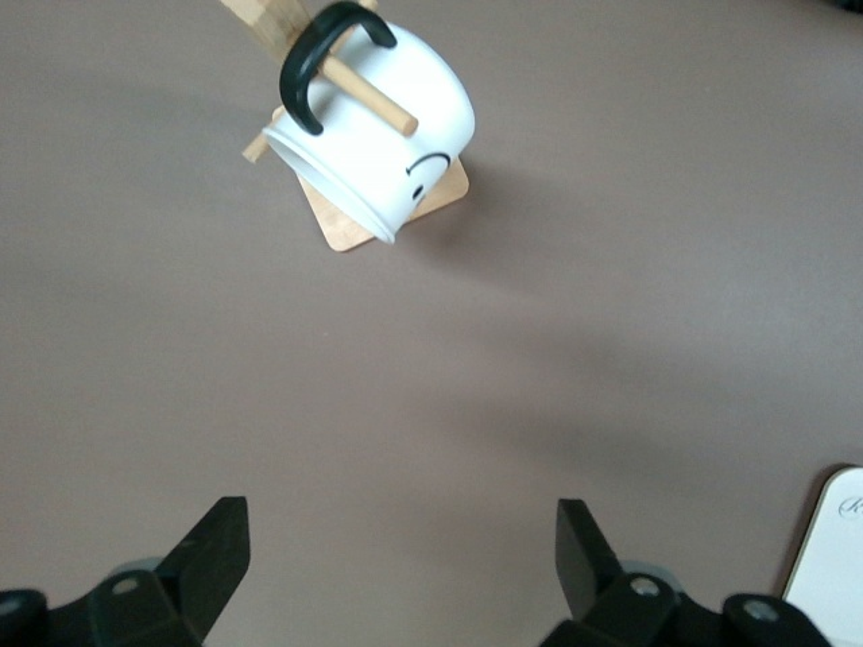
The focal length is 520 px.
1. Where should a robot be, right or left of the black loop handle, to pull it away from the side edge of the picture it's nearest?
right
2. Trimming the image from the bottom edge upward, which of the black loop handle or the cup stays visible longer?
the black loop handle
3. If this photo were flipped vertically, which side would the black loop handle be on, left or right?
left
